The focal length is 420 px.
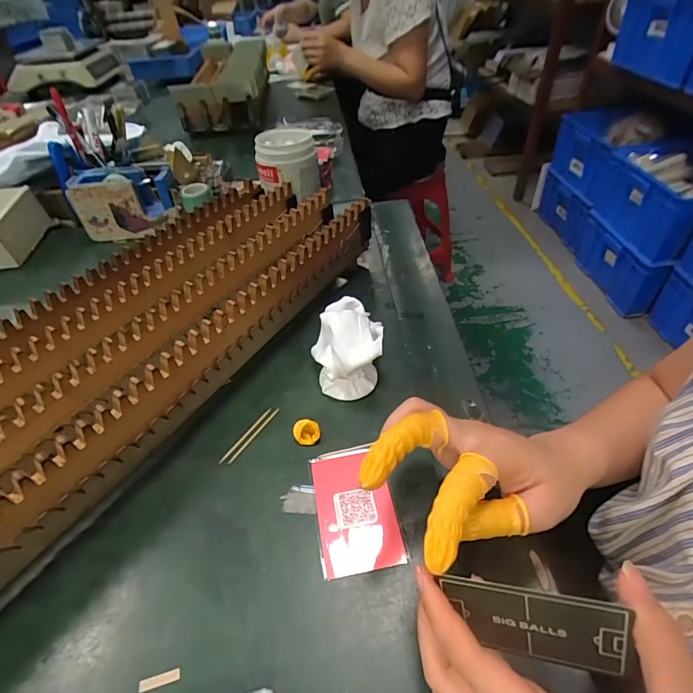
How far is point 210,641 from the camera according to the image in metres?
0.250

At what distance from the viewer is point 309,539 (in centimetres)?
29.0

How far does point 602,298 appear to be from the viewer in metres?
1.622

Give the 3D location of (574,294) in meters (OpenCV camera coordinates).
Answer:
(0.905, -0.206, 1.656)

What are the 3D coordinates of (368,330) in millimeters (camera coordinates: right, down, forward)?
(18, -13, 355)

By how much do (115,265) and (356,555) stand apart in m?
0.361

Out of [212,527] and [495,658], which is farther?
[212,527]

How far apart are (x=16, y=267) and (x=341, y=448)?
0.528 metres

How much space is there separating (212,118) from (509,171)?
68.93 inches

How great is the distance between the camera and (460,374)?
40.7 centimetres

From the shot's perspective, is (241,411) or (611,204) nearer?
(241,411)

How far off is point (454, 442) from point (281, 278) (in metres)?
0.232

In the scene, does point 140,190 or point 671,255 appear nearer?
point 140,190

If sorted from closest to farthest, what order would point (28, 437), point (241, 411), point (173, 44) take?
1. point (28, 437)
2. point (241, 411)
3. point (173, 44)

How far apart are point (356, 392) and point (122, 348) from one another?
19.8 centimetres

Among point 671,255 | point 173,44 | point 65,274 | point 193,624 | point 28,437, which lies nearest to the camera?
point 193,624

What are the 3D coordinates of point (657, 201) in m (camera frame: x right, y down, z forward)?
(0.992, -0.463, 1.333)

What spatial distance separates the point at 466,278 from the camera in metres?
1.771

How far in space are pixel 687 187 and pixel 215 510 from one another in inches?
69.46

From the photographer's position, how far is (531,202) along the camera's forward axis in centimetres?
218.2

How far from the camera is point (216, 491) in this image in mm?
319

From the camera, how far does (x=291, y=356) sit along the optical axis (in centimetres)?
42.2

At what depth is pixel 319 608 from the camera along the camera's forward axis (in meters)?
0.258
